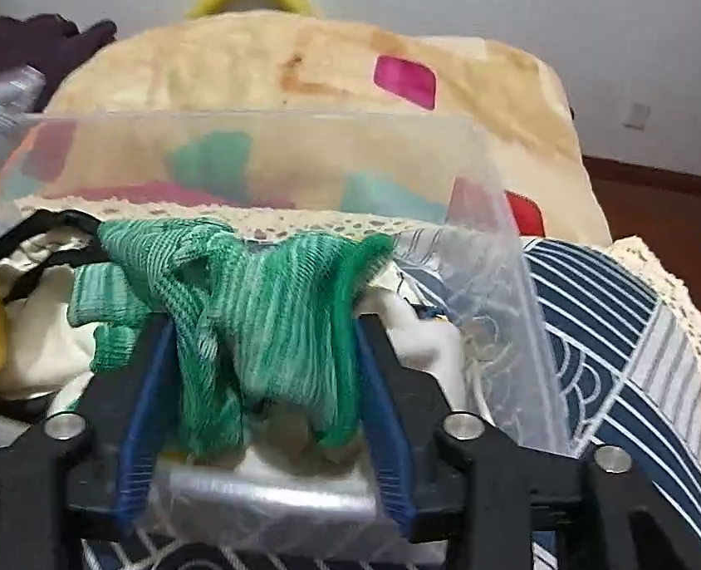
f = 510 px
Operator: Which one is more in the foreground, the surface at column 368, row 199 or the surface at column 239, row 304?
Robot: the surface at column 239, row 304
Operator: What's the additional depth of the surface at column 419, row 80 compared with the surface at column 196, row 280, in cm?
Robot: about 52.3 cm
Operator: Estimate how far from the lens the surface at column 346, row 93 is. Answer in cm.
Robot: about 57.6 cm
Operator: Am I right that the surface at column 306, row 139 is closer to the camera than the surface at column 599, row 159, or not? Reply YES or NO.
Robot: YES
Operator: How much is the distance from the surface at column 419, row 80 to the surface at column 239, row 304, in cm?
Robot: about 60.3 cm
